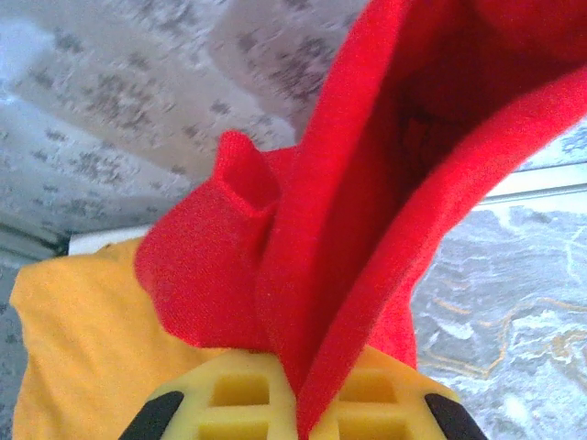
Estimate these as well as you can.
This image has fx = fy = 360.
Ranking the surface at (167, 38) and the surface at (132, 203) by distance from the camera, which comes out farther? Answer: The surface at (132, 203)
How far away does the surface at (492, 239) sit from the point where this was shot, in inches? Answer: 12.6in
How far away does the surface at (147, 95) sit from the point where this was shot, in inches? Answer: 8.5in
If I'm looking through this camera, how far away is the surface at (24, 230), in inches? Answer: 14.0in
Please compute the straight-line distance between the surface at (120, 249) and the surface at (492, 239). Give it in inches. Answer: 12.8in
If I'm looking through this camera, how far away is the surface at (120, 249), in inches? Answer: 11.9in
